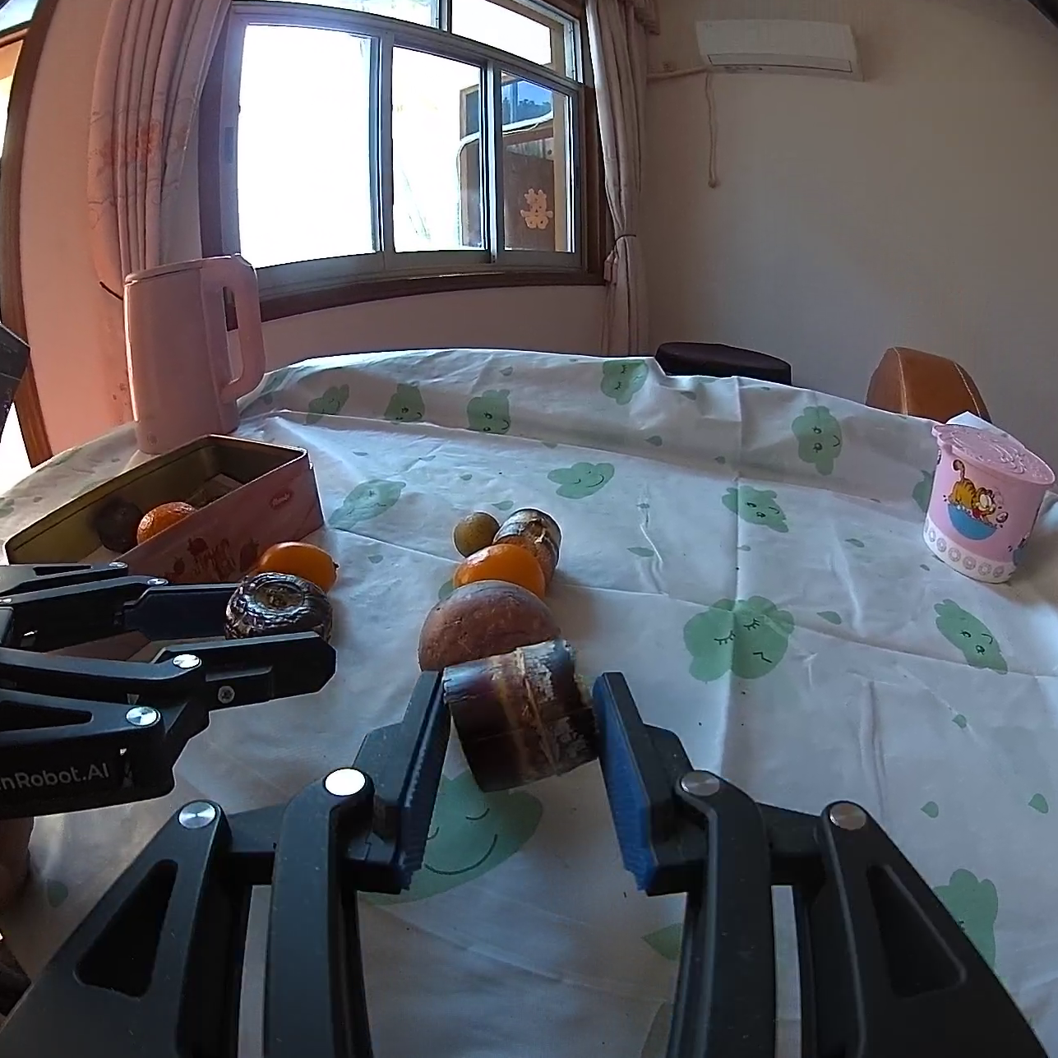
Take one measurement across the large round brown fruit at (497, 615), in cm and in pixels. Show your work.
Physical span ≈ 4.3 cm
Edge pixels: (420, 635), (544, 604)
Span in the image = √((544 − 420)² + (635 − 604)²) = 128 px
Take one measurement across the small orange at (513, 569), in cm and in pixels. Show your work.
Physical span ≈ 3.5 cm
Edge pixels: (462, 562), (542, 573)
Span in the image = √((542 − 462)² + (573 − 562)²) = 81 px
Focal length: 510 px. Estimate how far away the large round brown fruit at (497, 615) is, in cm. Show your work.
Depth = focal length × physical span ÷ span in the image = 510 × 4.3 ÷ 128 = 17.1 cm
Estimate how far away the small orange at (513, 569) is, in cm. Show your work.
Depth = focal length × physical span ÷ span in the image = 510 × 3.5 ÷ 81 = 22.0 cm
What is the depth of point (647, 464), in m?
0.382
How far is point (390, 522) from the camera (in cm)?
30.2
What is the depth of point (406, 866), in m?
0.068
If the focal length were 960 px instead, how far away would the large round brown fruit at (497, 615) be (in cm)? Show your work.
Depth = focal length × physical span ÷ span in the image = 960 × 4.3 ÷ 128 = 32.2 cm
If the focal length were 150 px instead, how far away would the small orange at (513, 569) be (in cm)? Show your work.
Depth = focal length × physical span ÷ span in the image = 150 × 3.5 ÷ 81 = 6.5 cm
